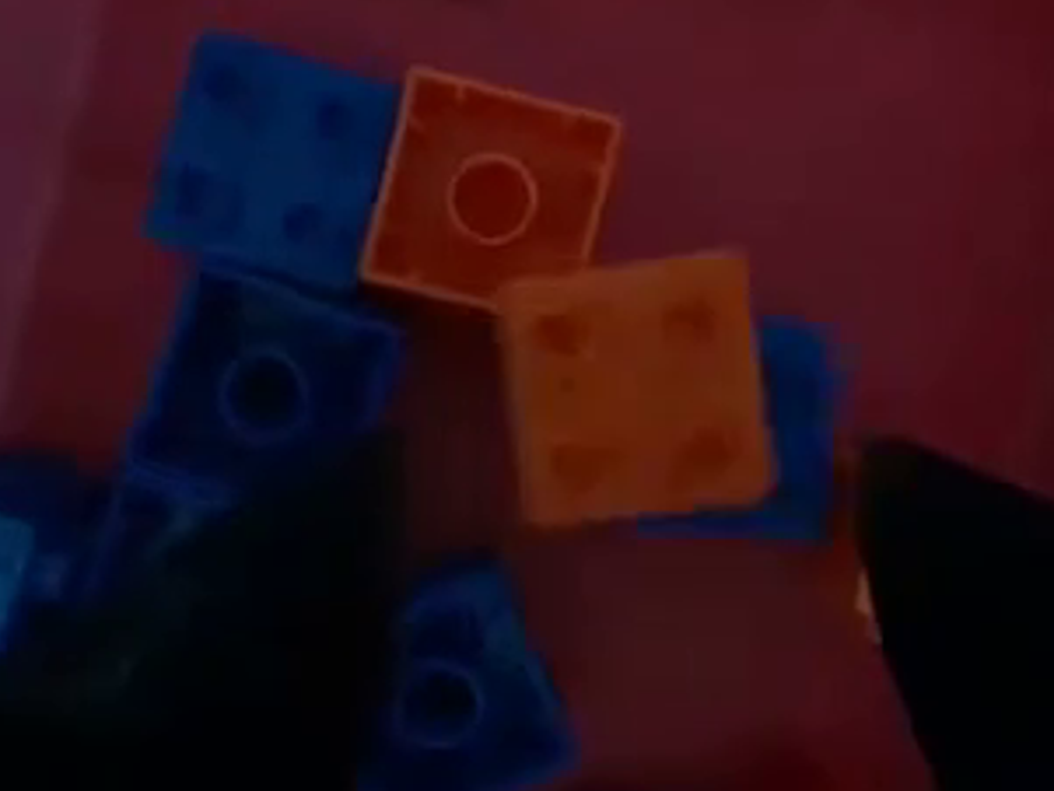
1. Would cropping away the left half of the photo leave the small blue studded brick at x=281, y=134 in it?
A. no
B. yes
A. no
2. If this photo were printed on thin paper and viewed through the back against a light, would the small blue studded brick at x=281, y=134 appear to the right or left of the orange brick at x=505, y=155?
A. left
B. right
B. right
